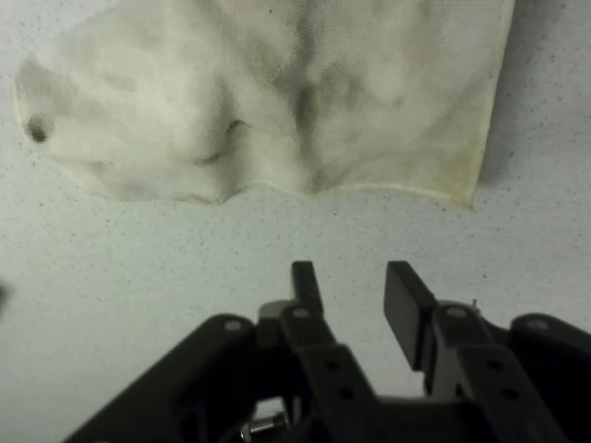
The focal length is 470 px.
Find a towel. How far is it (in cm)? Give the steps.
Position in the image: (191, 100)
Endpoints: (15, 102), (492, 102)
Size in pixels = 492 - 15 = 477 px
Actual size ≈ 30.6 cm
Distance from the camera = focal length * actual size / size in pixels = 470 * 30.6 / 477 = 30.2 cm
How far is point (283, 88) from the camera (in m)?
0.292
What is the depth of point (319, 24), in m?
0.266
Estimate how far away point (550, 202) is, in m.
0.325
